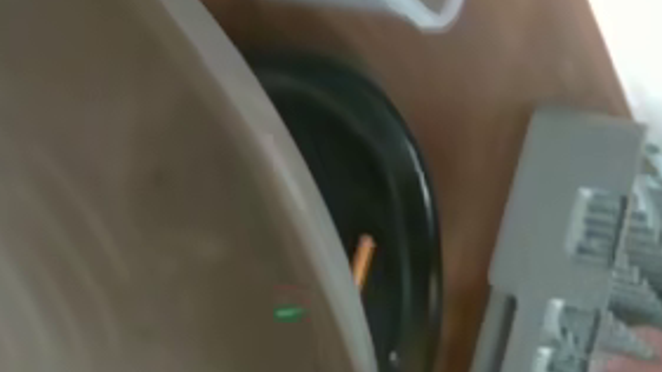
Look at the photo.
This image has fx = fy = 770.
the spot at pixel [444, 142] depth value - 53.9 centimeters
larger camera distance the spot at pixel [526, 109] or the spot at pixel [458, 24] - the spot at pixel [526, 109]
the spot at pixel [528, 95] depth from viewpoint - 65.1 centimeters
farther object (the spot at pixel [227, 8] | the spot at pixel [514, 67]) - the spot at pixel [514, 67]
